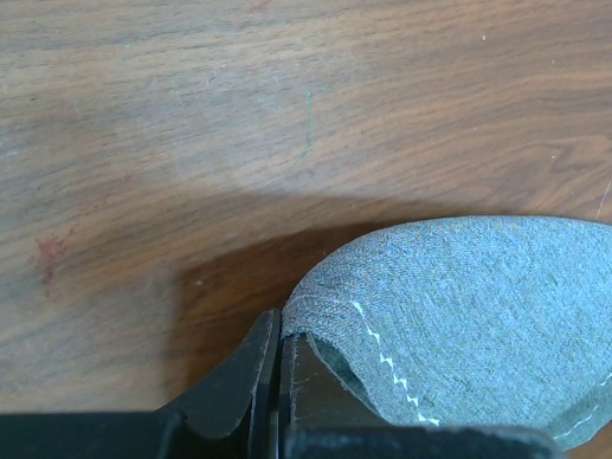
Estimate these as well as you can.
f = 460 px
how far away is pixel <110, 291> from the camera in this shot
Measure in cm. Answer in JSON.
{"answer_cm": 19.7}
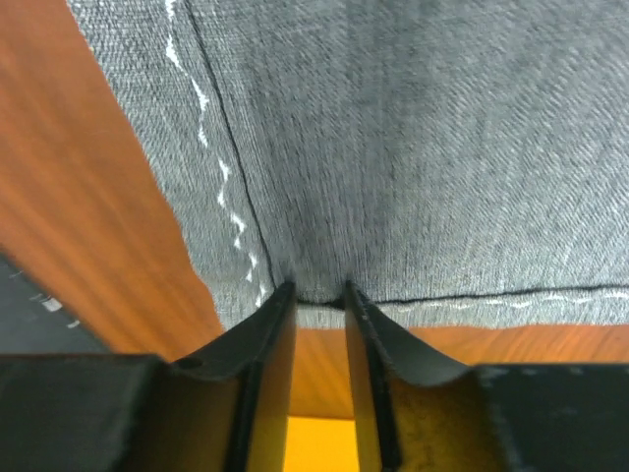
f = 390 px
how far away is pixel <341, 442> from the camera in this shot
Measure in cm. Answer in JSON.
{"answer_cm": 24.7}
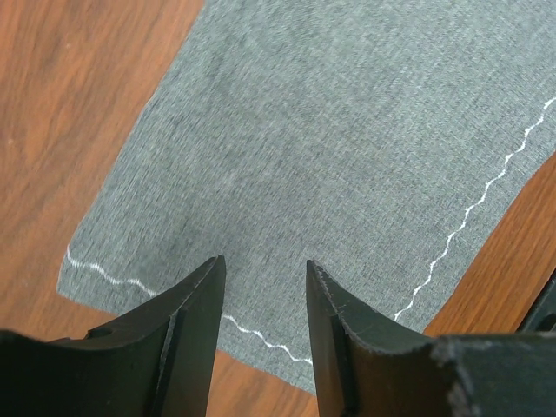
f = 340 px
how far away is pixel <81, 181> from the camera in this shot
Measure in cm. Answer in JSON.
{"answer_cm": 20.4}
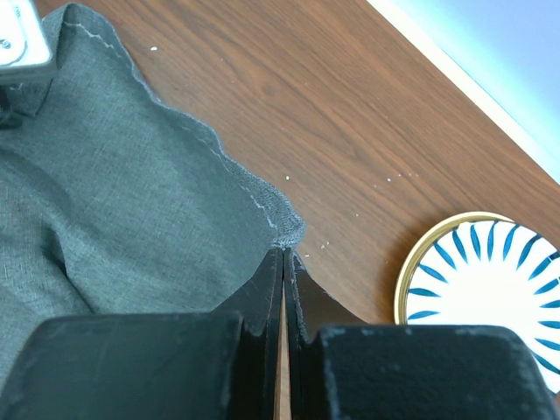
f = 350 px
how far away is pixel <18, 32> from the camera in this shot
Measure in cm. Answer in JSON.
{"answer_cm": 18.6}
